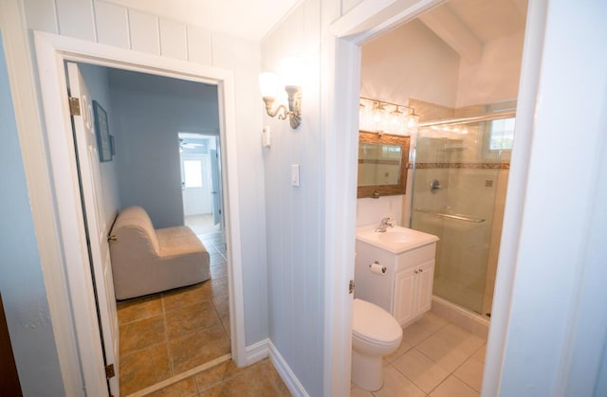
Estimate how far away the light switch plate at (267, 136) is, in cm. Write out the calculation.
Edges: (266, 125), (266, 147)
Real size ~ 14.3 cm
Size in the image = 147 - 125 = 22 px
Focal length ~ 240 px
Depth = focal length * real size / size in the image = 240 * 14.3 / 22 = 156.0 cm
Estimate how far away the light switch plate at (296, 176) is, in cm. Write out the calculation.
Edges: (295, 163), (295, 186)
Real size ~ 13.0 cm
Size in the image = 186 - 163 = 23 px
Depth = focal length * real size / size in the image = 240 * 13.0 / 23 = 135.7 cm
